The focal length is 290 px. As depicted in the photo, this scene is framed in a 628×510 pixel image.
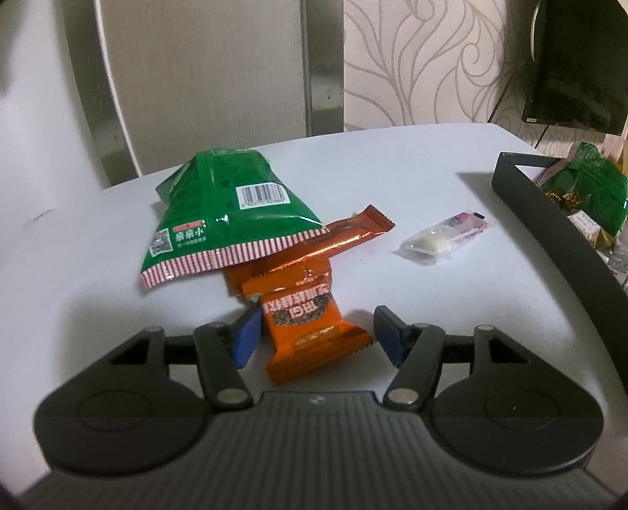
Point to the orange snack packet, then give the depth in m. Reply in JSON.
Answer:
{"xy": [309, 329], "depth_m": 0.140}

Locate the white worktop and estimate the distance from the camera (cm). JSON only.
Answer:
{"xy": [412, 176], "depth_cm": 28.2}

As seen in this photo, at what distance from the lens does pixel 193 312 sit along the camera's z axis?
17.0cm

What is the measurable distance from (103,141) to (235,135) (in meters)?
0.205

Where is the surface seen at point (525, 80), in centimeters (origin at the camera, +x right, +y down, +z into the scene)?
(51.8, -40.7, 50.0)

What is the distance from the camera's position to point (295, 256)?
0.613 ft

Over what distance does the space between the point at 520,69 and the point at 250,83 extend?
62.8 cm

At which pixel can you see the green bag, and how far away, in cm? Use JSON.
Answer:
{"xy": [223, 216], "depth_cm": 16.2}

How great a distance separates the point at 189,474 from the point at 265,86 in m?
0.419

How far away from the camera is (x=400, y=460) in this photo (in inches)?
1.59

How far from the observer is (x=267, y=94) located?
370 millimetres

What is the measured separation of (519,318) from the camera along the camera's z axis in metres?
0.157

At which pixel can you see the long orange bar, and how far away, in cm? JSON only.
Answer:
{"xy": [337, 239], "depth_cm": 20.0}

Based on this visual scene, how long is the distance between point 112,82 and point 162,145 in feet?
0.421

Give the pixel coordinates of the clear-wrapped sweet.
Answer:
(443,239)

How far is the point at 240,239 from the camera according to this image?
0.164 meters

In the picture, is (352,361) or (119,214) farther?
(119,214)

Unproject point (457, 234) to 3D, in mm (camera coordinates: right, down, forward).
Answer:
(111, -7, 213)

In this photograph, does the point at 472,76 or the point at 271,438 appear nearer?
the point at 271,438

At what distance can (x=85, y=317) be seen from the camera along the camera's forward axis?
0.162 m

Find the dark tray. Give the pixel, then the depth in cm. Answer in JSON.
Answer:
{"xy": [550, 219], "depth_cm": 18.8}

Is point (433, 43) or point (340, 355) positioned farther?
point (433, 43)

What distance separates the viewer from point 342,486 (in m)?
0.036
